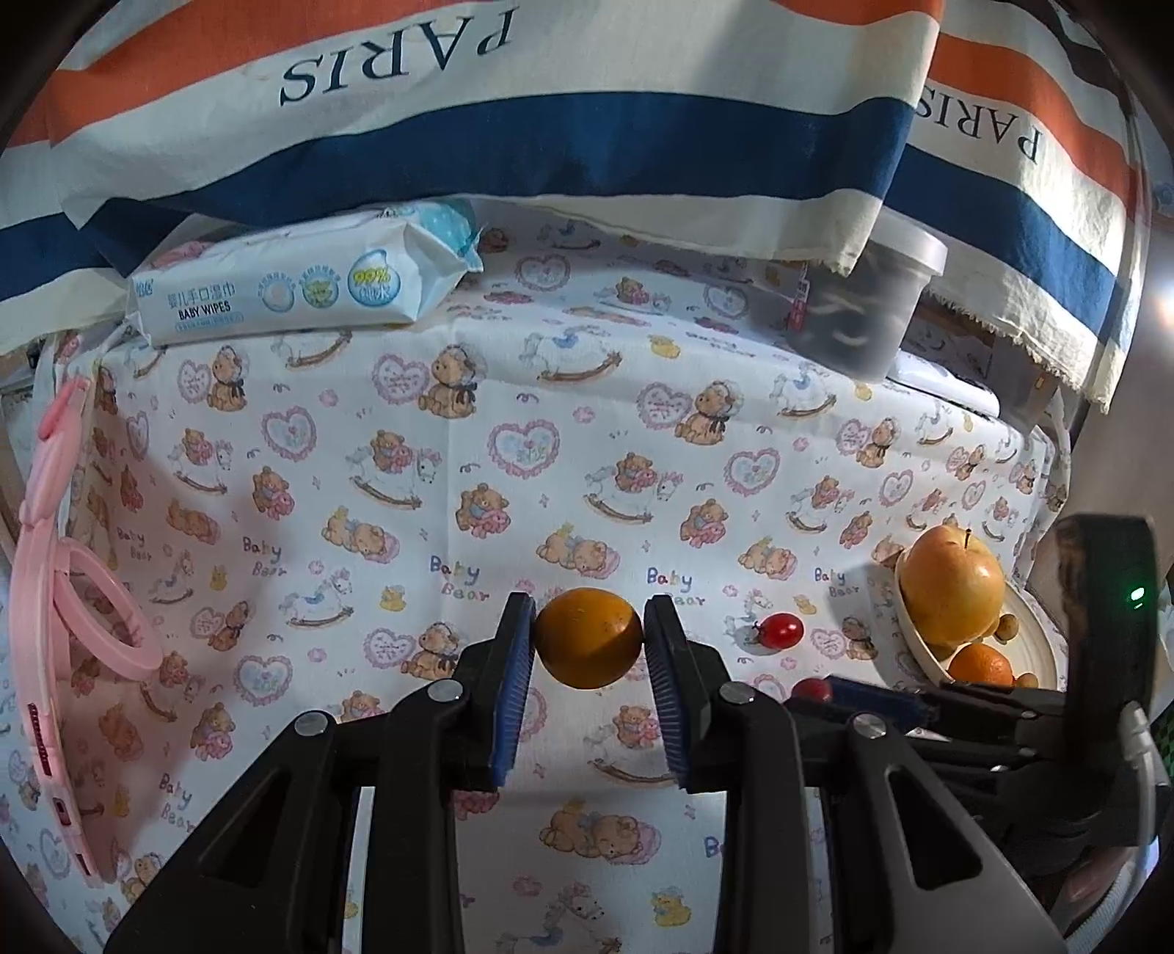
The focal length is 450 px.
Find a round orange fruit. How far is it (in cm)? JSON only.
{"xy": [588, 639], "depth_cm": 10.7}
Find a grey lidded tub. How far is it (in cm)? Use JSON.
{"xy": [866, 301], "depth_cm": 21.3}
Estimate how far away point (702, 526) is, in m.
0.27
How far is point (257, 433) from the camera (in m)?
0.20
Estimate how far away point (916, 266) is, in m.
0.19
